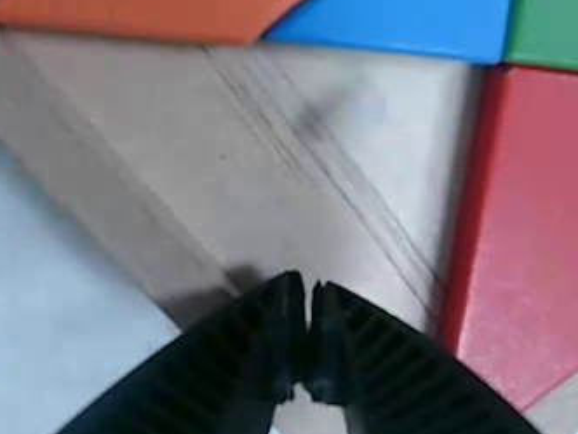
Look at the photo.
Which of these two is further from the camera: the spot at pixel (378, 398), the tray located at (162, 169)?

The tray located at (162, 169)

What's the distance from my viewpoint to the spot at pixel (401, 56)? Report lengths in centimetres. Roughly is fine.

12 cm

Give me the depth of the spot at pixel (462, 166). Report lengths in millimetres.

128 mm

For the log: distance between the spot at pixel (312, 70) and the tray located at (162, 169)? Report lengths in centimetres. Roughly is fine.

3 cm

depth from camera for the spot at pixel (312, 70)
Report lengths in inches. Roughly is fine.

5 in

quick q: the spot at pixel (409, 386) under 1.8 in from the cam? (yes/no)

No

